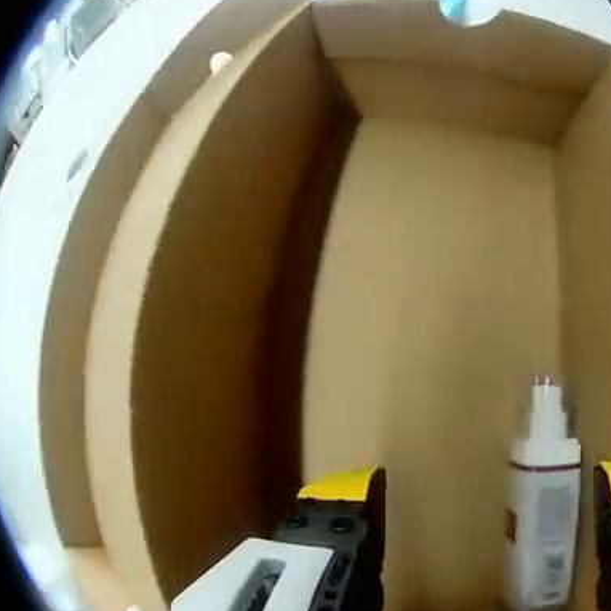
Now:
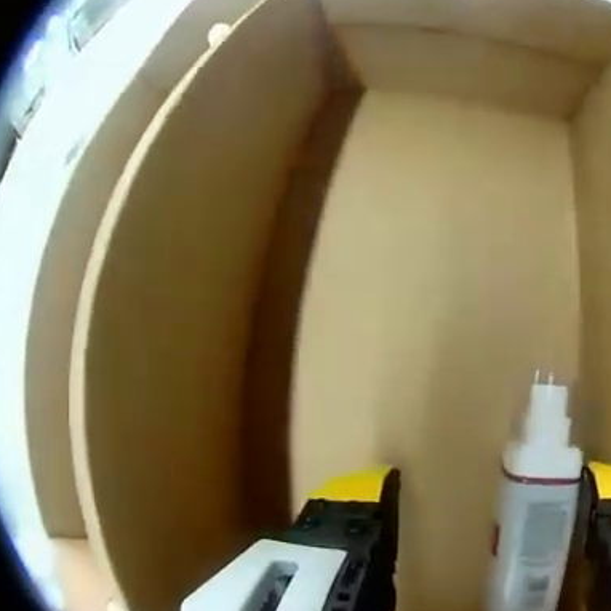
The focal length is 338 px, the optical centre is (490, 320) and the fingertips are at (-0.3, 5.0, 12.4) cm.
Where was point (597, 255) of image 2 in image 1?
[576, 269]
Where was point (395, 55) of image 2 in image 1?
[391, 86]
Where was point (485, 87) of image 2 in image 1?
[473, 115]
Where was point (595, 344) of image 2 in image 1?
[578, 351]
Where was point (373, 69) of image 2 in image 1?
[370, 99]
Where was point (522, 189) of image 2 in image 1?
[509, 212]
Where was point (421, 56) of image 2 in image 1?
[414, 87]
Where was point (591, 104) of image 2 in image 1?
[572, 130]
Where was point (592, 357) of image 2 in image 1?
[576, 362]
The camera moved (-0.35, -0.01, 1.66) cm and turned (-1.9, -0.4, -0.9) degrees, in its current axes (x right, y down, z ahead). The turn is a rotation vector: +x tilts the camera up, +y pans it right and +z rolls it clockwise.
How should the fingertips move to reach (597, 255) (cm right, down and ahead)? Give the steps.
In image 1: (576, 269)
Lens distortion: too large to triangulate
Depth ≈ 14.5 cm
Right of the camera ≈ 4.8 cm
Down from the camera ≈ -2.9 cm
Offset = (right, down, depth) - fingertips = (4.8, -2.9, 14.5) - (-0.3, 5.0, 12.4) = (5.1, -7.9, 2.1) cm
If I closed now, would that point be between the fingertips? no
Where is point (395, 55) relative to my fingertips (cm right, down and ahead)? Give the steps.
In image 1: (391, 86)
Lens distortion: too large to triangulate
Depth ≈ 13.2 cm
Right of the camera ≈ -5.0 cm
Down from the camera ≈ -13.9 cm
Offset = (right, down, depth) - fingertips = (-5.0, -13.9, 13.2) - (-0.3, 5.0, 12.4) = (-4.7, -18.9, 0.8) cm
If I closed now, would that point be between the fingertips? no
